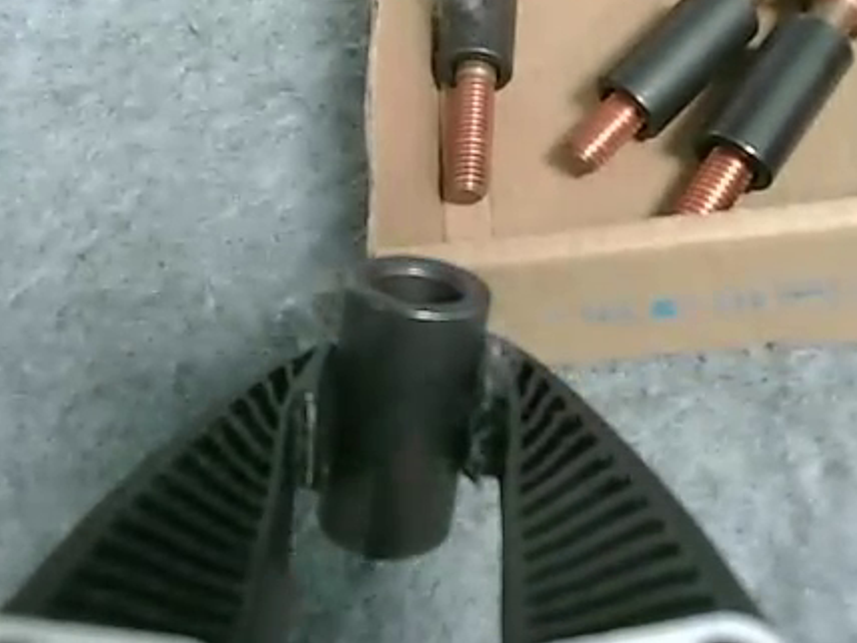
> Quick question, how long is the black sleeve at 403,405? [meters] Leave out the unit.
0.04
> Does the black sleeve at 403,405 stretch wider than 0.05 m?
no
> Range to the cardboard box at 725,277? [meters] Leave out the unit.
0.14
